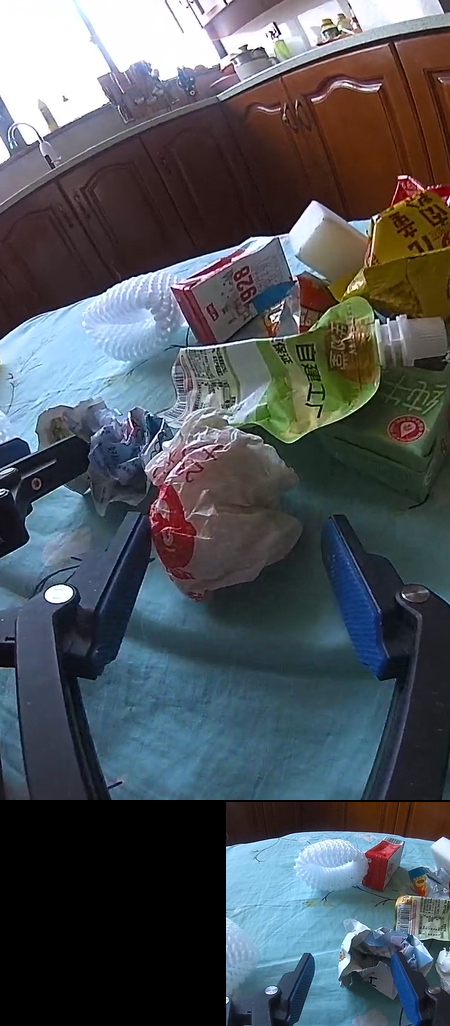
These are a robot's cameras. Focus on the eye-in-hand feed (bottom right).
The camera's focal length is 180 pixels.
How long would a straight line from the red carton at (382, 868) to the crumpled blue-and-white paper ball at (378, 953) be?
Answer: 134 millimeters.
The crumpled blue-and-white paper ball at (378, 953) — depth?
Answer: 140 millimeters.
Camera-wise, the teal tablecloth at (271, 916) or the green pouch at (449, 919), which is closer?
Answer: The green pouch.
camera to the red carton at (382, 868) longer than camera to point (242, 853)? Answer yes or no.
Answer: No.
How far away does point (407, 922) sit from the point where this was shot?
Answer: 184 millimeters.
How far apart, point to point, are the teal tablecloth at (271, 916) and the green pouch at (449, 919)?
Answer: 210 millimeters.
